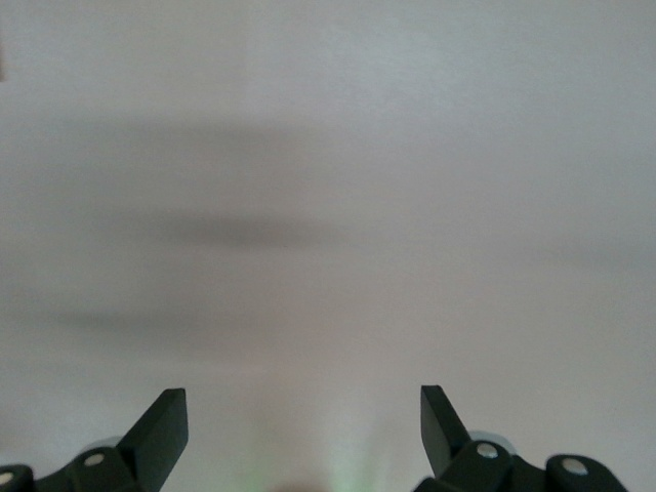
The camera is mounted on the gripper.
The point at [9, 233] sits 47.2 cm from the camera.
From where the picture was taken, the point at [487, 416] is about 58.3 cm away.
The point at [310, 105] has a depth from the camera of 42.9 cm.
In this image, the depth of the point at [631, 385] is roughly 56.7 cm.
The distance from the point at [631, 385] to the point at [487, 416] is 21.0 cm.
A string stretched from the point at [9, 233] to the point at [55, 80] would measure 19.4 cm.
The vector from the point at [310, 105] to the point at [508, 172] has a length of 24.0 cm.
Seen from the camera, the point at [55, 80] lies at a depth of 41.5 cm.
